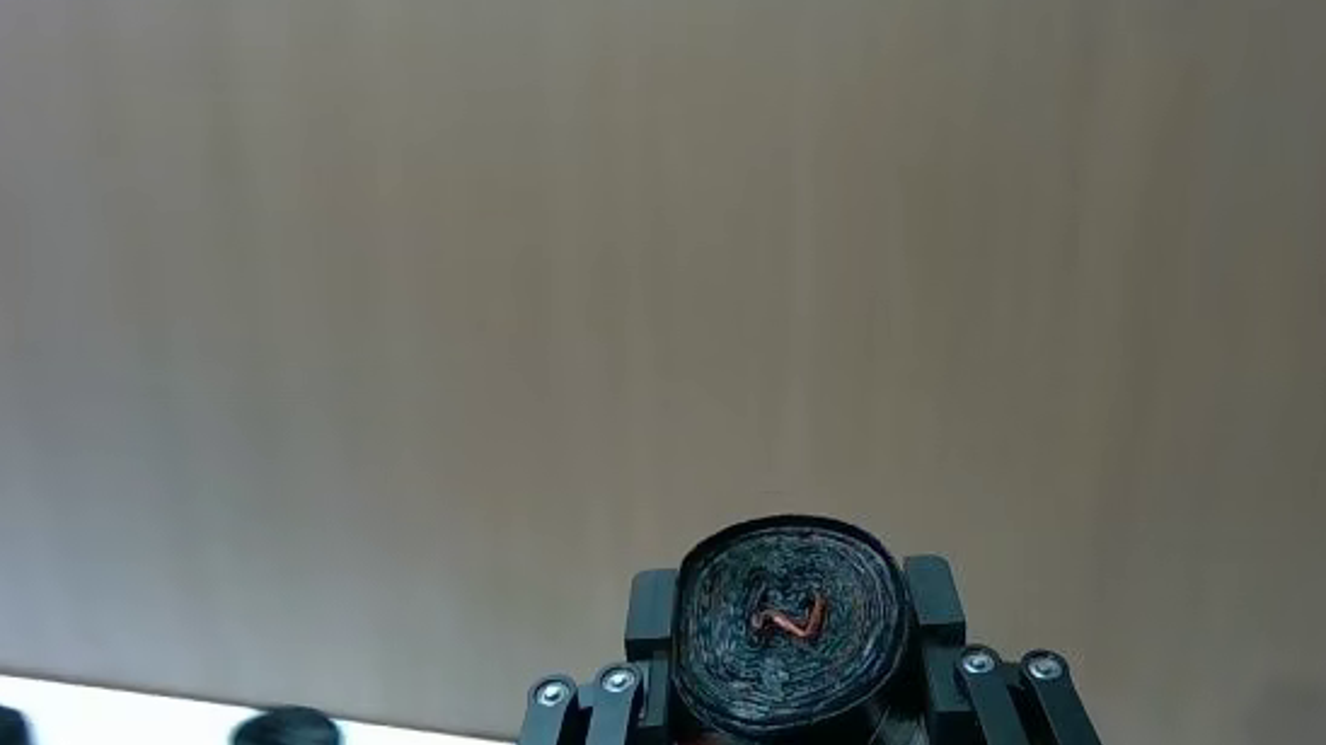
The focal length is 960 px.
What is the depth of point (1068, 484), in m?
0.468
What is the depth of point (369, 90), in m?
0.462
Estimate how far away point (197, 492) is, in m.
0.551
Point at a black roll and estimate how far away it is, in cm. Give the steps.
Position in the image: (792, 627)
Edges: (675, 666), (911, 654)
Span in the image = √((911 - 675)² + (666 - 654)²) = 236 px
Actual span ≈ 3.5 cm
Depth = focal length · actual span / span in the image = 960 · 3.5 / 236 = 14.2 cm
